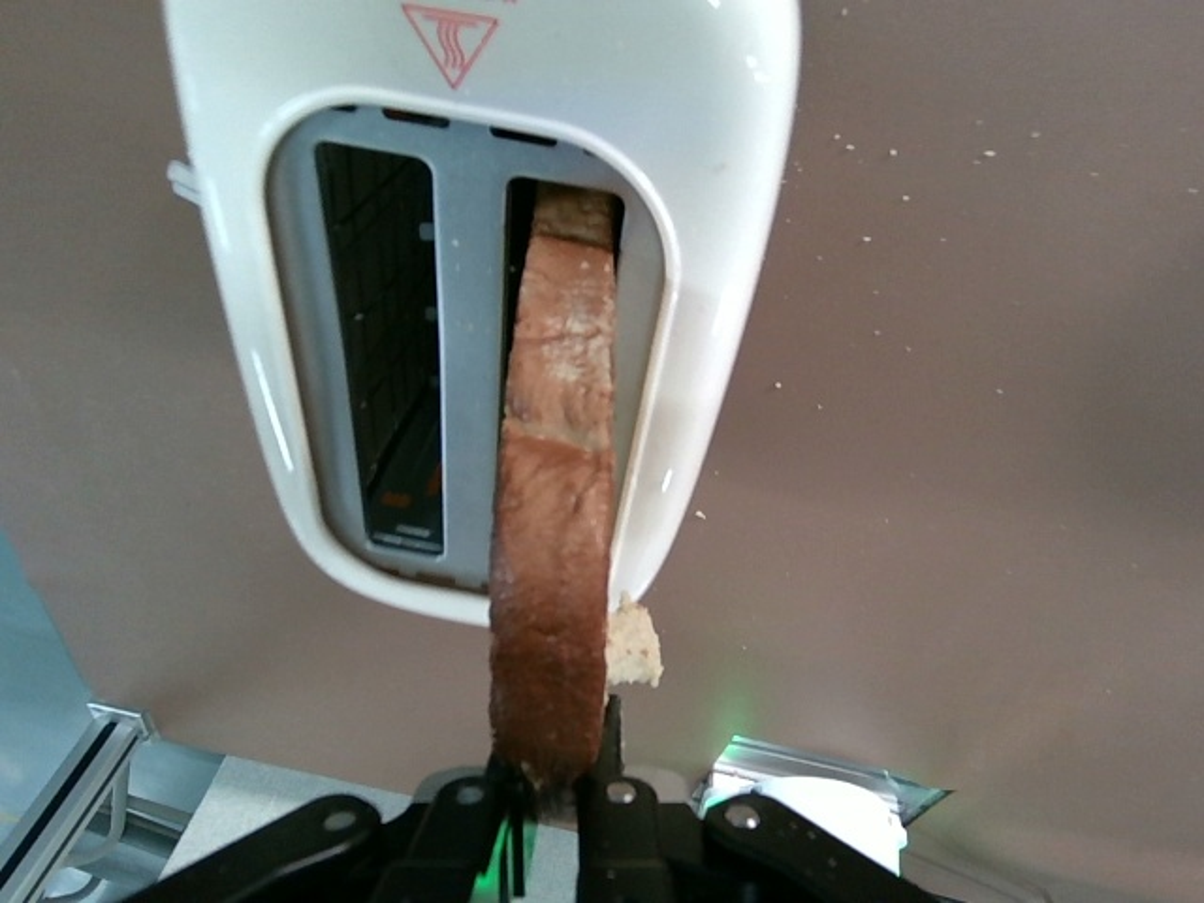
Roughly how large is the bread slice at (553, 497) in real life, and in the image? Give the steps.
Physical size ≈ 11.7 cm
Opposite edges: (539, 789), (569, 193)
Size in pixels = √((569 − 539)² + (789 − 193)²) = 597 px
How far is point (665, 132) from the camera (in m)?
0.135
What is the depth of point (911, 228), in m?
0.303
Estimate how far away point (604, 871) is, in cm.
9.0
